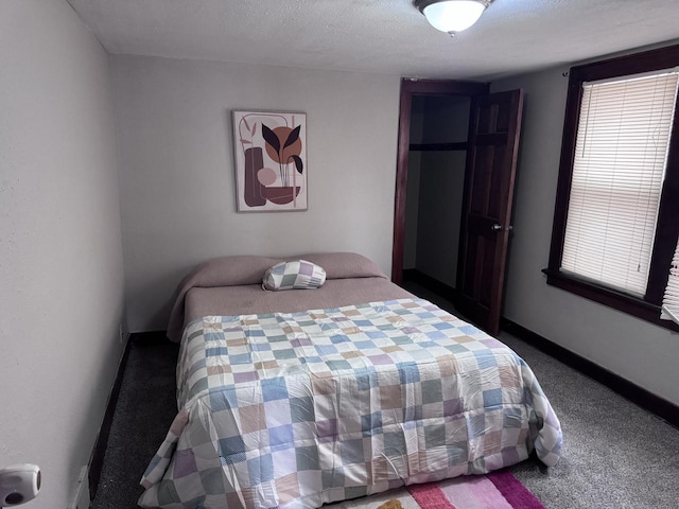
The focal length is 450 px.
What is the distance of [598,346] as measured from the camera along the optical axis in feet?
10.1

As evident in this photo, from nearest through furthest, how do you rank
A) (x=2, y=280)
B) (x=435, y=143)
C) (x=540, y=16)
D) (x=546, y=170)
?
(x=2, y=280), (x=540, y=16), (x=546, y=170), (x=435, y=143)

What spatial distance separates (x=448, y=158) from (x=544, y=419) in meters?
3.24

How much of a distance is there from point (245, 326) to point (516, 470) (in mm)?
1546

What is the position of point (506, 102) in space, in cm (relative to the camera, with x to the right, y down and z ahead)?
(133, -121, 359)

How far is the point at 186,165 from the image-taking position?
11.1 feet

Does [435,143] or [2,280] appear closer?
[2,280]

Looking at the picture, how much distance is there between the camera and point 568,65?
3219 millimetres

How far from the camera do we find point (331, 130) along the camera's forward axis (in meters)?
3.69

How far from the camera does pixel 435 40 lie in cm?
262

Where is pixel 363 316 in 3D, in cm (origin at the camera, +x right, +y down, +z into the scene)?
(14, 37, 266)

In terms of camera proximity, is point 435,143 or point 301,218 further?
point 435,143

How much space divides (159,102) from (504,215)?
2.75m

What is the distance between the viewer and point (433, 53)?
295 cm

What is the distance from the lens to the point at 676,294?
256 cm

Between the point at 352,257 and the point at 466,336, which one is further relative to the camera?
the point at 352,257

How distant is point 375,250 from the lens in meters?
4.01

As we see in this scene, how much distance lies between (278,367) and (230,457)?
41cm

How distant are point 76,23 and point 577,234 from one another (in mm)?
3300

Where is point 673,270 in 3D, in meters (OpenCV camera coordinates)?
(1.90, 0.09, 2.57)

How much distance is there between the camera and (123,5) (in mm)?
2105

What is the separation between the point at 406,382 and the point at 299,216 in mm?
2029

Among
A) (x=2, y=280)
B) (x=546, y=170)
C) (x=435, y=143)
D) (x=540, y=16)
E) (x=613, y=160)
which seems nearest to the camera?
(x=2, y=280)
